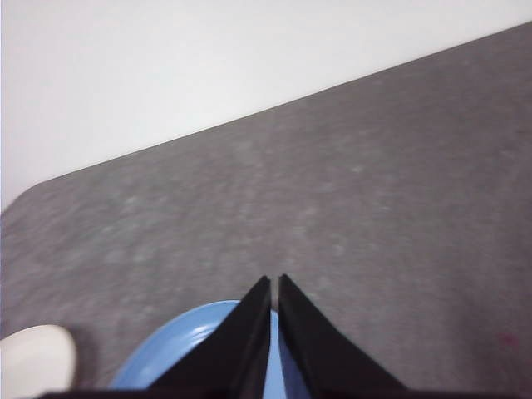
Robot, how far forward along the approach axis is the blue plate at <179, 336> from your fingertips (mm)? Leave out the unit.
196
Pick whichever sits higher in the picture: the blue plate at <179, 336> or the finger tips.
the finger tips
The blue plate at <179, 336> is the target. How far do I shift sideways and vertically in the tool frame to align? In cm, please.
left: 9.3 and down: 19.2
